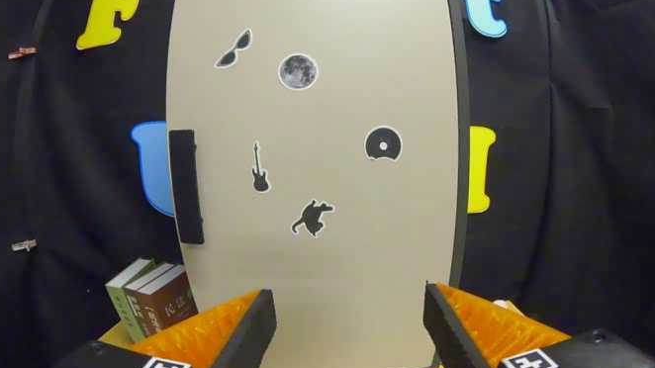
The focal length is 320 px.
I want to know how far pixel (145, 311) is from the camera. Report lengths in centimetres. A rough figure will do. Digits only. 22
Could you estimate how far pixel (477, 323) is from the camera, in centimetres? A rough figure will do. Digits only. 10
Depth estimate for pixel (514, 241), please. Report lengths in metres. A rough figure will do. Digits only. 0.41
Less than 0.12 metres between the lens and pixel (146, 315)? No.
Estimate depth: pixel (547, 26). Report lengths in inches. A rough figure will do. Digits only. 13
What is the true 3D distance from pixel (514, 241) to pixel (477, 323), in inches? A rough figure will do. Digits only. 15
